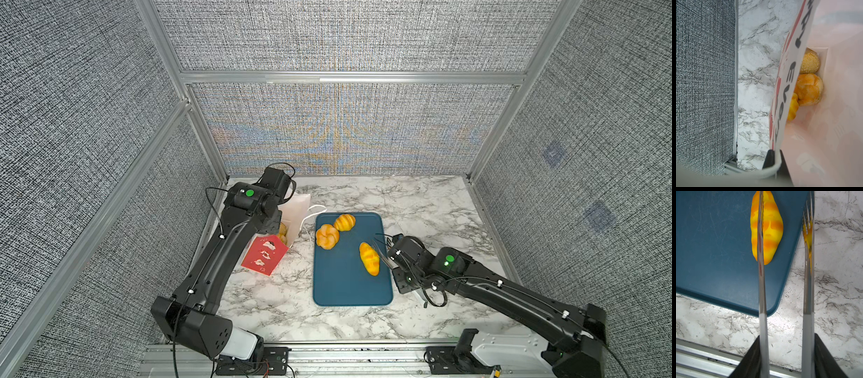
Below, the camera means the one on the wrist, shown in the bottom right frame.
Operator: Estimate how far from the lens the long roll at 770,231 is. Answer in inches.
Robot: 7.4
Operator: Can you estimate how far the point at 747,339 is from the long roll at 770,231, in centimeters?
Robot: 22.0
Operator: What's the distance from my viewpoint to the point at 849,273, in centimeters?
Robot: 21.2
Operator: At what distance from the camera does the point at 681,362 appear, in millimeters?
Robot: 271
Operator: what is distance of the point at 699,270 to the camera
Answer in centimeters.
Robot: 24.5
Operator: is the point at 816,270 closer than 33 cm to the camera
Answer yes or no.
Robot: yes
